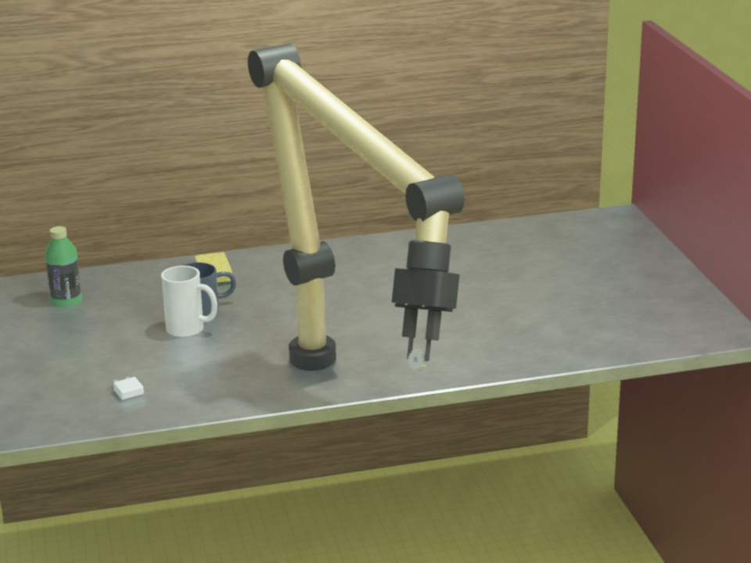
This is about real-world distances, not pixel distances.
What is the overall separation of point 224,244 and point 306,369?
788 millimetres

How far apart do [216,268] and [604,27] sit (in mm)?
1101

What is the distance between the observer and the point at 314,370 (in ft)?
9.089

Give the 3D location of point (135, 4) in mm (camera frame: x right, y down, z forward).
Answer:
(-492, -569, 3208)

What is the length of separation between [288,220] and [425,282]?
1.230ft

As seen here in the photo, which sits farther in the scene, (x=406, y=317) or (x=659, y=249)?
(x=659, y=249)

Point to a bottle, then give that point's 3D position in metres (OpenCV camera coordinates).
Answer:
[62, 270], at (-0.595, -0.022, 2.978)

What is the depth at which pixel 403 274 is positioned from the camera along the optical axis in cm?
244.8

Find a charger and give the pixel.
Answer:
(128, 388)

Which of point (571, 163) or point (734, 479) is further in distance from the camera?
point (571, 163)

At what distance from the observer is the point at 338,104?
8.391ft

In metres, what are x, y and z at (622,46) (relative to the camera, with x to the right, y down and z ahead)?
(1.075, -1.024, 6.807)

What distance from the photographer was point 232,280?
2987mm

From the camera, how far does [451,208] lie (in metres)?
2.442

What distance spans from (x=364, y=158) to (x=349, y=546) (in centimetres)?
131.7

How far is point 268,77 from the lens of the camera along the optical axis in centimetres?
261.9

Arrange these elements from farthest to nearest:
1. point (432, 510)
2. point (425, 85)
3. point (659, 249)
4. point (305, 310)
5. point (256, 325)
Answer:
point (432, 510)
point (425, 85)
point (659, 249)
point (256, 325)
point (305, 310)

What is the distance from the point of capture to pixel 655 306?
9.754 feet

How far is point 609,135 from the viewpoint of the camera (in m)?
5.849
